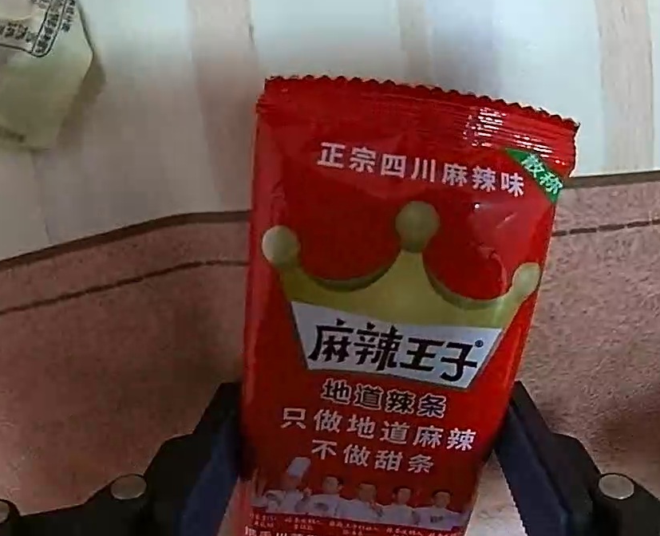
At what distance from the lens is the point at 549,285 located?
11.7 centimetres

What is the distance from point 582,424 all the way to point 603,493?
66 millimetres

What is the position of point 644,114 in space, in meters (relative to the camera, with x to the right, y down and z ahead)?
(0.078, -0.038, 0.101)

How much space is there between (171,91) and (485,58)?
6.8 centimetres

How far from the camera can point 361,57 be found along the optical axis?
96mm

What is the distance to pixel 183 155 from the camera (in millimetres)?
103

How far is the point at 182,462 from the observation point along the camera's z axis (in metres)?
0.084

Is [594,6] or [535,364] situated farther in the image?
[535,364]

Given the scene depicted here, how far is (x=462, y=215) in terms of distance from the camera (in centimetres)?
8.2

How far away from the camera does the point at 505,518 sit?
136 mm

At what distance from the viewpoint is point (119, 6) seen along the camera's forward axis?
9.2 cm

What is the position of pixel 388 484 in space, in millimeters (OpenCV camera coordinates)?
(12, 45, 96)

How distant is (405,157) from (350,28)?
0.035 m

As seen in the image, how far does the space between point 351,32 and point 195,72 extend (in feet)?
0.111

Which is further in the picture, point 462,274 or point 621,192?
point 621,192

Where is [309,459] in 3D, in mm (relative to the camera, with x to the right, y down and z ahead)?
(-5, 39, 95)

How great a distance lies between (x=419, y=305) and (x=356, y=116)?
3.5 cm

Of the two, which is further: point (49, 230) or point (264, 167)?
point (49, 230)

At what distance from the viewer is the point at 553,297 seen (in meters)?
0.118

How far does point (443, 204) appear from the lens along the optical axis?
82 mm

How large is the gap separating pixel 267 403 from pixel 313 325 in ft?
0.063
